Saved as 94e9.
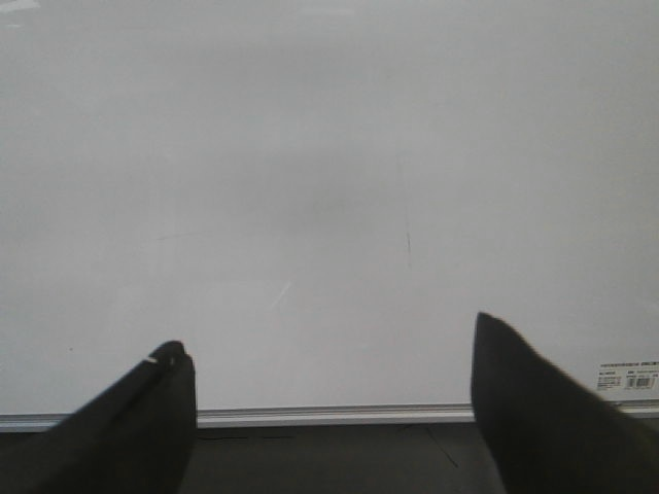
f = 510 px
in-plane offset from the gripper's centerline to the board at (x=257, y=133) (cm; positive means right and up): (-5.0, 1.6)
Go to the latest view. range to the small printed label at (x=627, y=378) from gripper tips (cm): 38.4
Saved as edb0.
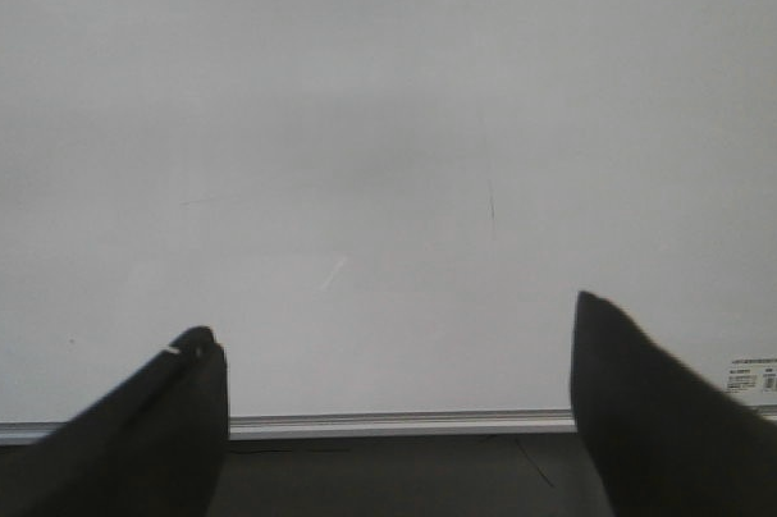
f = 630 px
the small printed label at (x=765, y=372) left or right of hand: right
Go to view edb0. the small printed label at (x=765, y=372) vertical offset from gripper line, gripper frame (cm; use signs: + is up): -17.8
